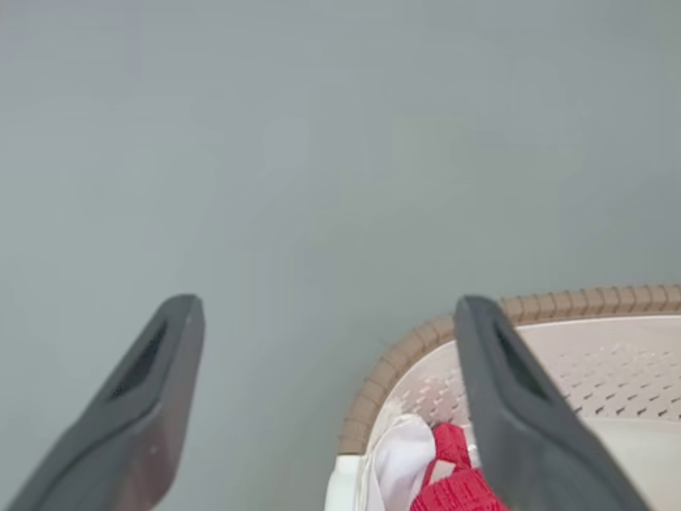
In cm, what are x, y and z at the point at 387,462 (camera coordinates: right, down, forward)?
(1.8, 8.2, 25.1)

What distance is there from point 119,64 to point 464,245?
270 mm

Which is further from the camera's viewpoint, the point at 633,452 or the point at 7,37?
the point at 7,37

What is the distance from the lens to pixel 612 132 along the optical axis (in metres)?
0.46

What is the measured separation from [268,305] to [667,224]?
26.5 cm

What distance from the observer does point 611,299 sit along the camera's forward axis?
0.828 feet

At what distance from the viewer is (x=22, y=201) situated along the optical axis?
400 mm

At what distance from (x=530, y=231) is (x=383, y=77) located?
0.15 metres

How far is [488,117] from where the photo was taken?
452 mm

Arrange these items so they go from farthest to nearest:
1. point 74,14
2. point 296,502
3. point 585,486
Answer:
point 74,14
point 296,502
point 585,486

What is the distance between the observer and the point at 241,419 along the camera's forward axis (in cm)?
35.6

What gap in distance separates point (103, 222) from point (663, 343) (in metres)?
0.32

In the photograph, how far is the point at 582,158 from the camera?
44.4cm

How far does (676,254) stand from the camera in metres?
0.42

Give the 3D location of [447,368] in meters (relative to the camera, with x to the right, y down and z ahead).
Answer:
(0.043, 0.046, 0.262)

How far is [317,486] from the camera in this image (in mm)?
344

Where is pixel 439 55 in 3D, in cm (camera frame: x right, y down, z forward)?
(7.1, -14.4, 47.1)

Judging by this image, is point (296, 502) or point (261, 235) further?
point (261, 235)

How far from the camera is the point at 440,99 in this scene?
455 mm

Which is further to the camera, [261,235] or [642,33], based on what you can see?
[642,33]

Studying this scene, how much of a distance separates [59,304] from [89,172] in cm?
9.2

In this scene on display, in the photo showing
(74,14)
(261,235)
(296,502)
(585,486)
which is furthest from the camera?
(74,14)

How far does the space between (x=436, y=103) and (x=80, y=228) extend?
25.4cm
